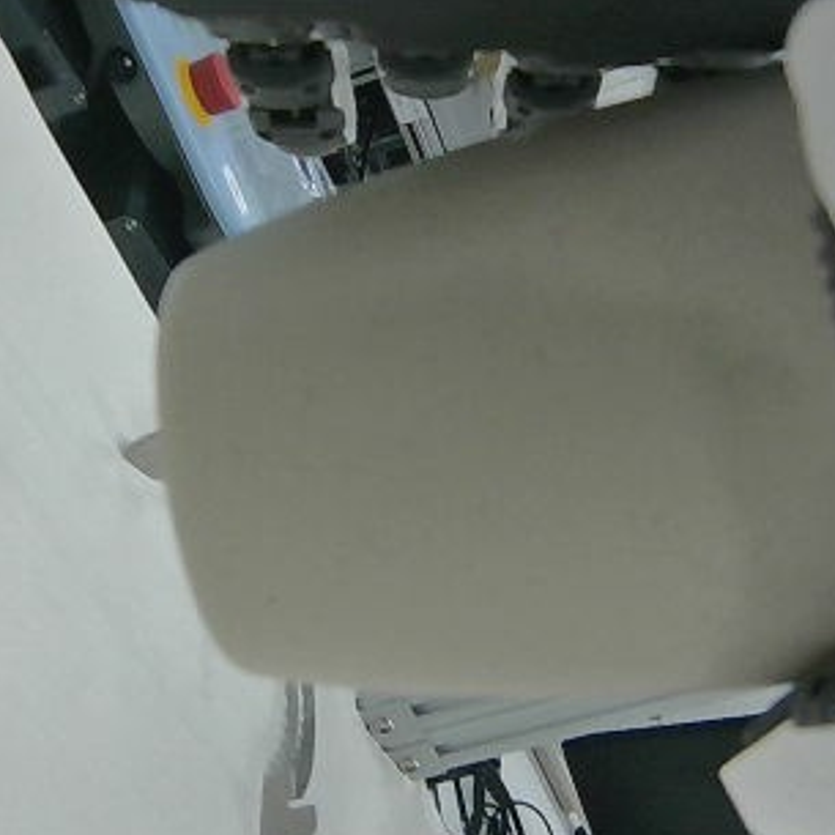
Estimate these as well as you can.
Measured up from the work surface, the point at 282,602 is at 16 cm.
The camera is 20 cm above the work surface.
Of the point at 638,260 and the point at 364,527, the point at 638,260 is higher.
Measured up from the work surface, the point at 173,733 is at 0 cm.
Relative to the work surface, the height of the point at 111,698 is 0 cm.
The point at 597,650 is 18 cm above the work surface.
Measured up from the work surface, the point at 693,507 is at 20 cm.
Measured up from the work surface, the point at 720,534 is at 20 cm.
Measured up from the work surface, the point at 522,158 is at 19 cm.
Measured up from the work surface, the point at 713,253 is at 20 cm.
